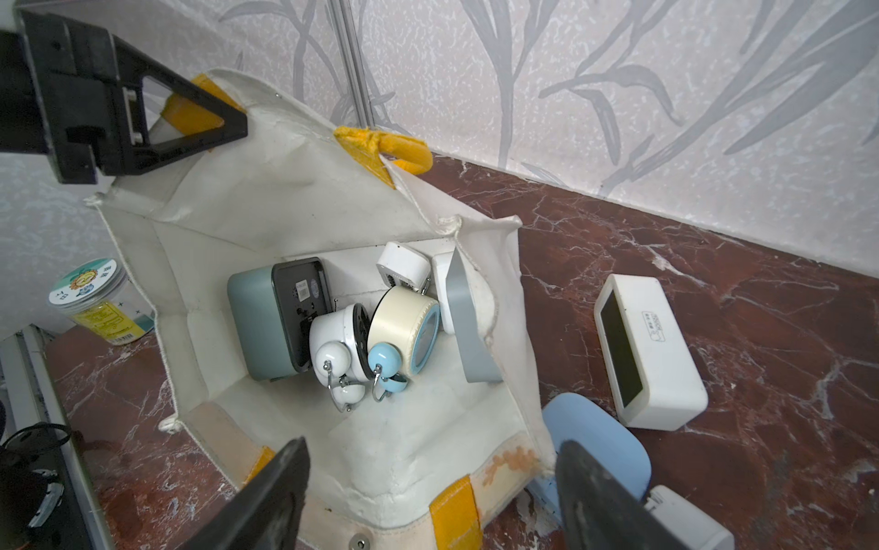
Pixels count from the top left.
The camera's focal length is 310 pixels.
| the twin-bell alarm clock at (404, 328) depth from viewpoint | 31 centimetres. |
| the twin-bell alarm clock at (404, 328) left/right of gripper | Left. |
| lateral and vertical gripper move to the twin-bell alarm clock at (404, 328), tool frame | 3 centimetres left, then 9 centimetres down. |
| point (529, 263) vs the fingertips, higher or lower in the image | Higher. |
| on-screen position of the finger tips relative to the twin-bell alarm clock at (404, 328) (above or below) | Below. |
